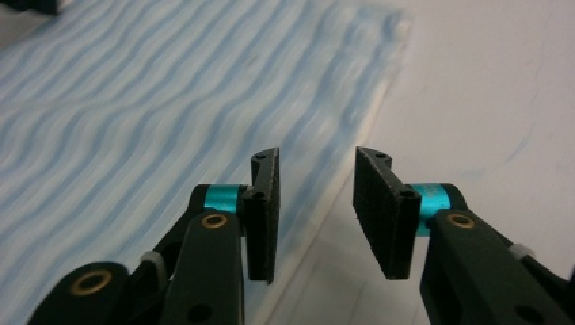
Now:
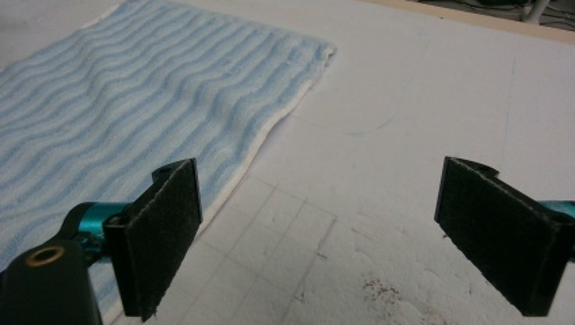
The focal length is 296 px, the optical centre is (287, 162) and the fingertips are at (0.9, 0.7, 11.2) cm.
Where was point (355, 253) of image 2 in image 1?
out of view
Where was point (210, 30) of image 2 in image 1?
[220, 5]
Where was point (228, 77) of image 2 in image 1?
[261, 86]
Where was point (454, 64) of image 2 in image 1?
out of view
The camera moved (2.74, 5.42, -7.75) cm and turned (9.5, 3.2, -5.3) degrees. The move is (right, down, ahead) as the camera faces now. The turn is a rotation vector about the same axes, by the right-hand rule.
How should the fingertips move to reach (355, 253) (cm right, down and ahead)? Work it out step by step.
Match in image 1: out of view, so can't triangulate
Depth ≈ 14.9 cm
Right of the camera = (x - centre x) * depth / focal length = (355 - 287) * 14.9 / 296 = 3.4 cm
Down from the camera = (y - centre y) * depth / focal length = (253 - 162) * 14.9 / 296 = 4.6 cm
From the fingertips = (right, down, depth) - fingertips = (3.4, 4.6, 14.9) - (0.9, 0.7, 11.2) = (2.5, 3.9, 3.7) cm
Would the fingertips close on that exact spot? no
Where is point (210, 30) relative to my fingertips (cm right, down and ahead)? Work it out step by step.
Match in image 1: (220, 5)
Lens distortion: small
Without the rotation = (220, 5) rotated by (-9.5, -3.2, 5.3) degrees = (220, 56)
Disparity in y = 56 - 30 = 26 px
Pixels from centre = 56 - 162 = -106 px
Depth = (focal length * move down - pixels from centre * move ahead) / disparity = (296 * 5.42 - (-106) * (-7.75)) / 26 = (1604.32 - 821.5) / 26 = 782.82 / 26 = 30.1 cm
Right of the camera = (x - centre x) * depth / focal length = (210 - 287) * 30.1 / 296 = -7.8 cm
Down from the camera = (y - centre y) * depth / focal length = (30 - 162) * 30.1 / 296 = -13.4 cm
From the fingertips = (right, down, depth) - fingertips = (-7.8, -13.4, 30.1) - (0.9, 0.7, 11.2) = (-8.7, -14.1, 18.9) cm
Would the fingertips close on that exact spot? no
